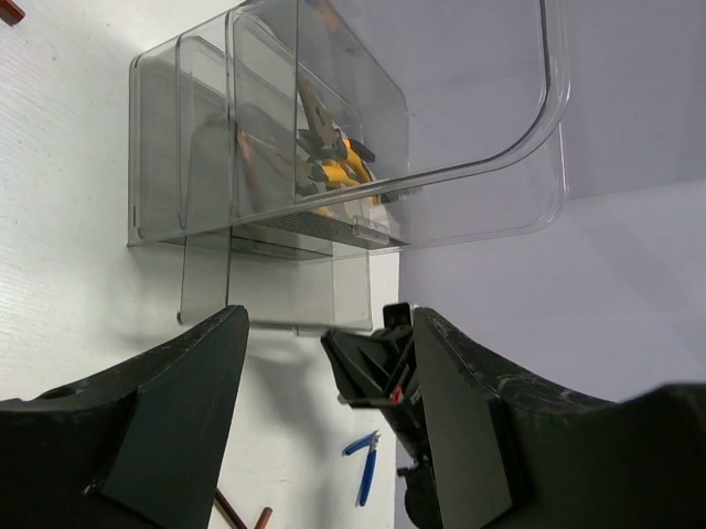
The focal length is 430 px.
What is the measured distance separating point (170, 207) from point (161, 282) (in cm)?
7.4

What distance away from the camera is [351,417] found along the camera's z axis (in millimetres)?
646

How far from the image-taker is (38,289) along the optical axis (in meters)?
0.283

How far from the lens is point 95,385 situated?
0.262 feet

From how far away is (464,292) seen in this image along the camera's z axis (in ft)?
2.981

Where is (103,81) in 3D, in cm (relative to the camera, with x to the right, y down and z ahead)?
(-19.4, -15.1, 34.4)

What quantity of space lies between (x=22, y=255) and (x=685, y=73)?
31.43 inches

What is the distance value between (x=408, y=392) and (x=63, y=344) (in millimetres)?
304

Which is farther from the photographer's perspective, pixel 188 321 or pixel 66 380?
pixel 188 321

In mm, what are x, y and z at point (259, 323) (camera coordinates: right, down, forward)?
(-94, 61, 482)

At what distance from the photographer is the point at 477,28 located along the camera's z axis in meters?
0.538

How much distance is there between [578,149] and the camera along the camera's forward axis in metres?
0.748

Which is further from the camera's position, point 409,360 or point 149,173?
point 409,360

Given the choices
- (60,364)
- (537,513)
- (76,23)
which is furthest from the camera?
(76,23)

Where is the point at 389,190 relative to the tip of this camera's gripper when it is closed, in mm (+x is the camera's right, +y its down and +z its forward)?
(31, -62, 101)

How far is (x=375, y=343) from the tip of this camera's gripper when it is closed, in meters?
0.306

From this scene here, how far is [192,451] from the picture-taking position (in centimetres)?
10.0

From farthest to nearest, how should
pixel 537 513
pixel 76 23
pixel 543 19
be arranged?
pixel 76 23 → pixel 543 19 → pixel 537 513

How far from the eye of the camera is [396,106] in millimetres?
509

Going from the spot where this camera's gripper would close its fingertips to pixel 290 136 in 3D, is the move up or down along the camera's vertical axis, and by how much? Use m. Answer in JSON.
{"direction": "up", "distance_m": 0.106}

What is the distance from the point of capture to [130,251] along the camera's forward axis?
1.142 ft

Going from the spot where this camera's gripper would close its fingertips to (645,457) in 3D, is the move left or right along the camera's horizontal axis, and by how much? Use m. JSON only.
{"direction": "right", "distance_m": 0.032}

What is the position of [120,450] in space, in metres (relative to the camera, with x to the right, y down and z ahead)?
(-0.036, 0.029, 0.069)

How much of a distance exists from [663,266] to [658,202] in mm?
127

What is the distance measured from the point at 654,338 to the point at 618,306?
7.5 centimetres

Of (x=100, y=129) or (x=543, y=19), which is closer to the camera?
(x=543, y=19)

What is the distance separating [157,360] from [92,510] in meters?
0.033
